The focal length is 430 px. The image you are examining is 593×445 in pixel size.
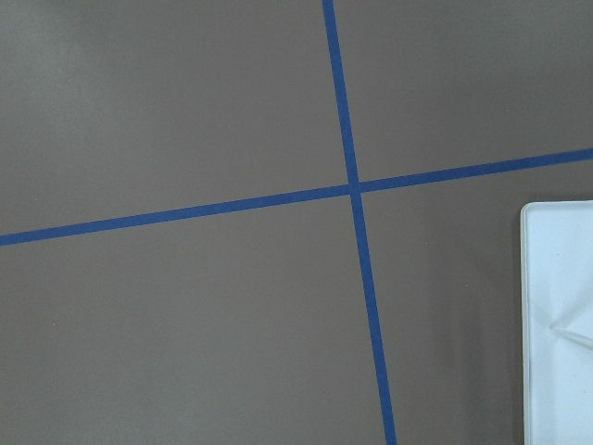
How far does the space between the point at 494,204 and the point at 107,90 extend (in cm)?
38.7

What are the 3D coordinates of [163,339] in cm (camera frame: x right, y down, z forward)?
(-13.0, 11.1, 41.9)

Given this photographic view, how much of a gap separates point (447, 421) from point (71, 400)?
36.4cm

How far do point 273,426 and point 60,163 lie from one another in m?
0.33

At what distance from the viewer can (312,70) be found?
411 mm

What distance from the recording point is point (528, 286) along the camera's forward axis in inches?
15.84

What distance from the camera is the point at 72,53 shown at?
1.380ft

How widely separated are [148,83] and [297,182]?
174mm

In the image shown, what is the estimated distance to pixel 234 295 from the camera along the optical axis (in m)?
0.42

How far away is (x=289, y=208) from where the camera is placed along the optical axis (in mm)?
413

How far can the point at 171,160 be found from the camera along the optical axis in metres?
0.42

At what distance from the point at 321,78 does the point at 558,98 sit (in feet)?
0.73

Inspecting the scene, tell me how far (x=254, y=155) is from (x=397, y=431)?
11.69 inches

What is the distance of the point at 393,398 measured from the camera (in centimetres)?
41.0

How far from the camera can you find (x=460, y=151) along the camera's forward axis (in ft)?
1.33

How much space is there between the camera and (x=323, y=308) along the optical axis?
412 mm

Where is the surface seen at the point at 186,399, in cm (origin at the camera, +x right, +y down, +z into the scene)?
(-10.7, 16.9, 41.8)

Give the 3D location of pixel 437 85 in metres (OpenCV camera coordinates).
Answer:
(0.133, -0.132, 0.407)
